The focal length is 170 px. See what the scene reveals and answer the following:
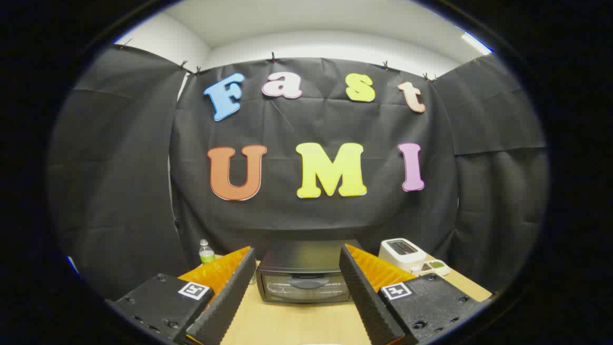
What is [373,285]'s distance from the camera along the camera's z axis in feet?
0.234

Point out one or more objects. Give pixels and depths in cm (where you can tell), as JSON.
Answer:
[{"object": "wooden table", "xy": [295, 326]}, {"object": "green label", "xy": [206, 252], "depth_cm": 46.8}, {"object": "white pop-up toaster", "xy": [403, 253], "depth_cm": 46.2}, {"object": "black toaster oven", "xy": [304, 278], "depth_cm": 35.3}]

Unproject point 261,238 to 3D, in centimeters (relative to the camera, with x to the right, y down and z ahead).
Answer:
(-21.3, 36.2, 73.8)

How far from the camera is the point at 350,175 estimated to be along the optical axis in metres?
0.837

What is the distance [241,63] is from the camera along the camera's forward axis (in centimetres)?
89.0

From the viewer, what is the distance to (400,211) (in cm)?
80.4

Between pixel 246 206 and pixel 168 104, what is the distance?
0.863m

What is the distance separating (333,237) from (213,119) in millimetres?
982

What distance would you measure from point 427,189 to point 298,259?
0.865 meters

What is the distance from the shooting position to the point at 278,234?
74.7cm

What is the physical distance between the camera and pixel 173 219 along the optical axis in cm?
69.1

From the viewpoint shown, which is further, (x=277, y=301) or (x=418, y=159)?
(x=418, y=159)

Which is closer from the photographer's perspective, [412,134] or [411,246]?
[411,246]

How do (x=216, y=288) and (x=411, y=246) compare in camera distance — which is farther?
(x=411, y=246)

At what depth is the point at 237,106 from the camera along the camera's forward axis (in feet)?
2.782

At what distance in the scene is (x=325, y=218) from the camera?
2.556ft

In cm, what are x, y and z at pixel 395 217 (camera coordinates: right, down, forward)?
(48.7, 27.1, 80.1)

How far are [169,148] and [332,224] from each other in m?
1.027
